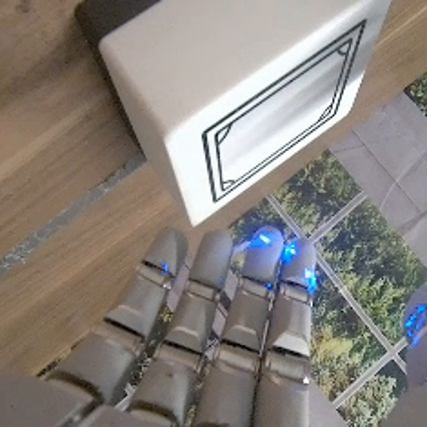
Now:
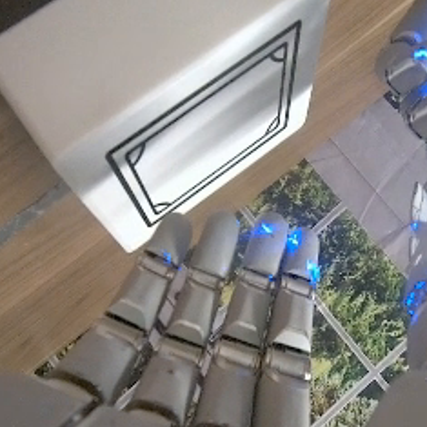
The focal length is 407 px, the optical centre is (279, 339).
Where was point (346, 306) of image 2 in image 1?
[366, 289]
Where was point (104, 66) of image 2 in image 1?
[207, 56]
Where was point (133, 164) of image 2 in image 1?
[218, 143]
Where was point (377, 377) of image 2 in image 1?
[394, 356]
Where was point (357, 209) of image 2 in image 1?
[377, 198]
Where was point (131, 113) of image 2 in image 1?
[228, 97]
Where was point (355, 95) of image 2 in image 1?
[377, 89]
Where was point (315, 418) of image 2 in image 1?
[336, 395]
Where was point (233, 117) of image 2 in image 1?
[297, 104]
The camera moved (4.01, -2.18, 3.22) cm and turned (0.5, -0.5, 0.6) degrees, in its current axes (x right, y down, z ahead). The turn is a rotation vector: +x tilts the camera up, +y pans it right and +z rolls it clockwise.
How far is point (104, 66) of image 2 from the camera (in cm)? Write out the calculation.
In image 1: (207, 56)
Lens distortion: small, but non-square pixels can throw off triangulation
Depth by eye ≈ 17.9 cm
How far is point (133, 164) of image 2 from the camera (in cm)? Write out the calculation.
In image 1: (218, 143)
Lens distortion: small, but non-square pixels can throw off triangulation
Depth by eye ≈ 20.8 cm
